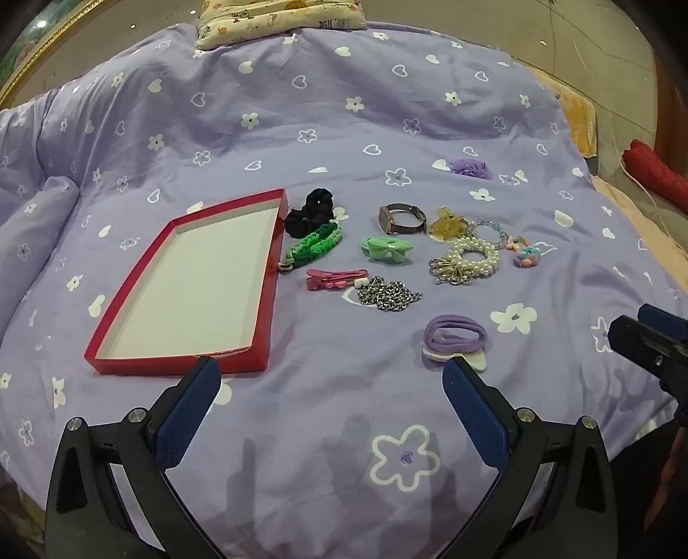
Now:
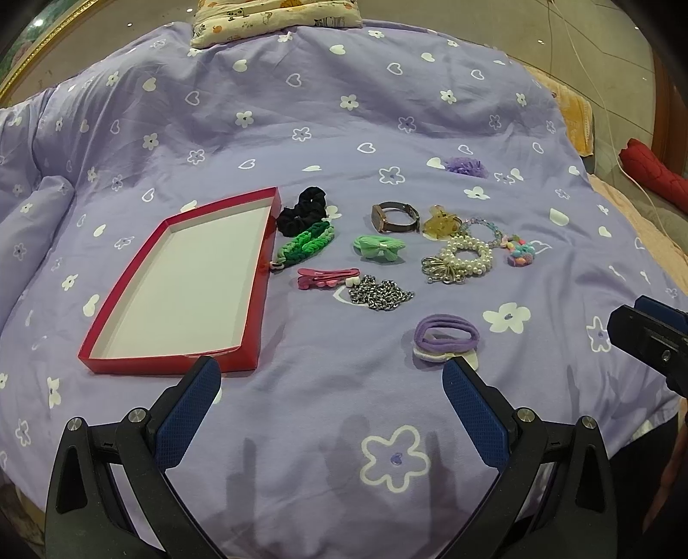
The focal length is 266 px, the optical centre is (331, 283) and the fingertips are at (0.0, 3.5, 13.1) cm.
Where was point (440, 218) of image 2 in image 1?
[446, 220]
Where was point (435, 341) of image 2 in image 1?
[444, 341]
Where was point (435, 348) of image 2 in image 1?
[444, 348]
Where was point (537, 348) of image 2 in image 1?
[543, 348]
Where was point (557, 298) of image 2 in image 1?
[562, 299]
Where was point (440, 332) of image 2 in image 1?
[448, 332]
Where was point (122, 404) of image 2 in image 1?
[126, 405]
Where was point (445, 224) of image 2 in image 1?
[452, 225]
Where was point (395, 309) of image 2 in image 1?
[403, 310]
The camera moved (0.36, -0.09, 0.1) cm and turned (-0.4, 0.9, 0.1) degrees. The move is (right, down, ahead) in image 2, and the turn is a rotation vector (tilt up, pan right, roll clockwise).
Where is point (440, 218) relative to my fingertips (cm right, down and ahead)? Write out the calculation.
Same point in image 1: (446, 220)
Lens distortion: small
Without the rotation = (446, 220) rotated by (0.4, -0.9, -0.1) degrees = (441, 218)
Parallax in x = 441 - 440 = 1 px, too small to triangulate
Depth by eye ~ 29.4 cm
Right of the camera ~ 13.0 cm
Down from the camera ~ -7.7 cm
From the fingertips = (right, down, depth) - fingertips = (13.0, -7.7, 29.4) - (0.0, 3.5, 13.1) = (13.0, -11.2, 16.3) cm
Between the fingers? no
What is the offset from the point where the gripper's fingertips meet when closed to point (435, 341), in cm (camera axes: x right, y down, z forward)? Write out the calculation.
Same point in image 1: (444, 341)
Lens distortion: small
Without the rotation = (444, 341) rotated by (0.4, -0.9, -0.1) degrees = (439, 338)
Parallax in x = 439 - 435 = 4 px, too small to triangulate
Depth by eye ~ 17.1 cm
Right of the camera ~ 7.2 cm
Down from the camera ~ 4.0 cm
From the fingertips = (right, down, depth) - fingertips = (7.2, 4.0, 17.1) - (0.0, 3.5, 13.1) = (7.2, 0.5, 4.0) cm
Between the fingers? no
